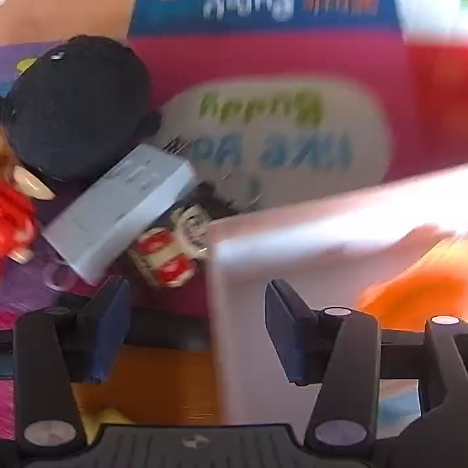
Point to a white flat box, then give the depth in m. Format: JSON -> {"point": [123, 212], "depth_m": 0.24}
Find any plush and give the pixel. Format: JSON -> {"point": [77, 109]}
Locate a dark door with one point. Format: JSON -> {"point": null}
